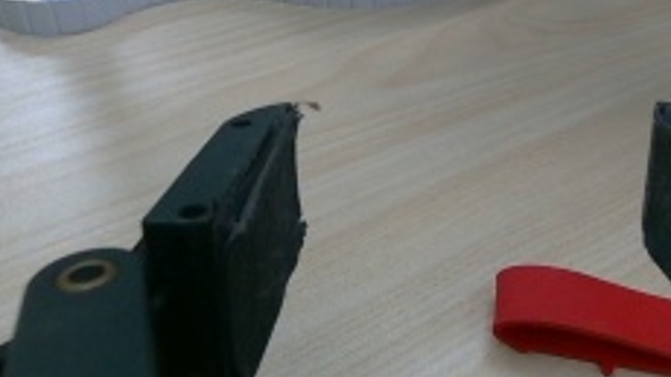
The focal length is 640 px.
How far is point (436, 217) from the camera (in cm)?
18.7
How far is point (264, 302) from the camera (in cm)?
8.2
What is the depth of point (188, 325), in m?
0.070
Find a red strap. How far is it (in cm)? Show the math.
Location: (593, 317)
Edges: (601, 371), (624, 286)
Size in pixels = sqrt((624 - 601)^2 + (371 - 286)^2) = 88 px
Real size: about 2.1 cm
Depth = focal length * real size / size in pixels = 640 * 2.1 / 88 = 15.3 cm
